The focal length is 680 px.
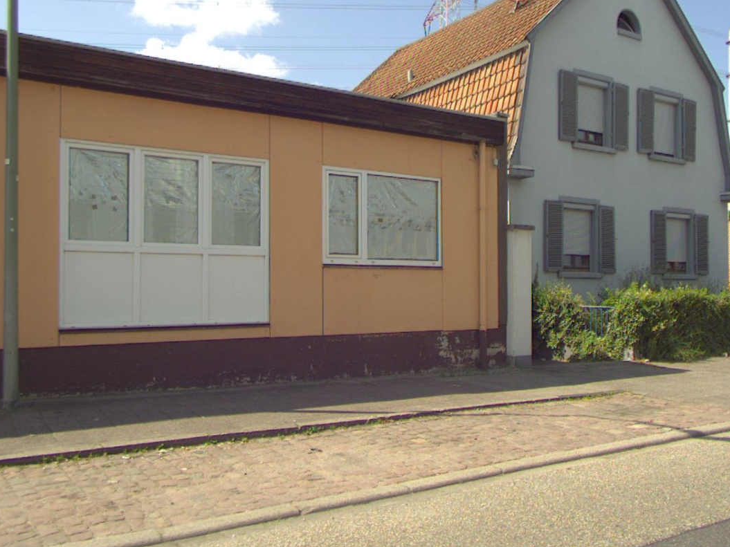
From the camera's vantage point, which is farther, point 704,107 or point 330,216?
point 704,107

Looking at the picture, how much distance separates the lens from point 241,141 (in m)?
9.07

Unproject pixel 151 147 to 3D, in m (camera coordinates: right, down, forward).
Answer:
(-2.67, -1.51, 8.36)

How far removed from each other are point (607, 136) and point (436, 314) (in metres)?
9.47

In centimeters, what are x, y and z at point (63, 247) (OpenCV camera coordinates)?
(-356, -29, 781)

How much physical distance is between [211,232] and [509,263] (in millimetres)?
5370

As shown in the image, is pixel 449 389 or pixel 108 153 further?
pixel 449 389

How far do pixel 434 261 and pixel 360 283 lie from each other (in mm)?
1519

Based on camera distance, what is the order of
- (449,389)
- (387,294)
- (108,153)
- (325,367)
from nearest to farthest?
(108,153) < (449,389) < (325,367) < (387,294)

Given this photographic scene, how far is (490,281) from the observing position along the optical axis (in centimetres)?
1174

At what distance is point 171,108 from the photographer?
8.52 metres

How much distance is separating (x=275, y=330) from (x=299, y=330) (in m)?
0.36

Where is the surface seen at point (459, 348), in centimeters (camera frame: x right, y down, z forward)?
(154, 117, 1135)

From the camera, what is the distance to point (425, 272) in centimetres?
1091

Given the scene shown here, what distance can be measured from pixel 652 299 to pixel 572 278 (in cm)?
344

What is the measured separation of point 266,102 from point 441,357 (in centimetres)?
475

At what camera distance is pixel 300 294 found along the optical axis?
9.60 m

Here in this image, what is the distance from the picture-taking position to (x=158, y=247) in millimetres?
8460

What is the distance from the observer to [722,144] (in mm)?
20699

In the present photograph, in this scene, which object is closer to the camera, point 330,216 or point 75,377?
point 75,377

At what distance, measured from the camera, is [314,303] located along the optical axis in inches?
383

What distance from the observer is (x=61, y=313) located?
7.78 meters

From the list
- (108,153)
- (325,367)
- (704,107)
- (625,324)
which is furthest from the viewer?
(704,107)
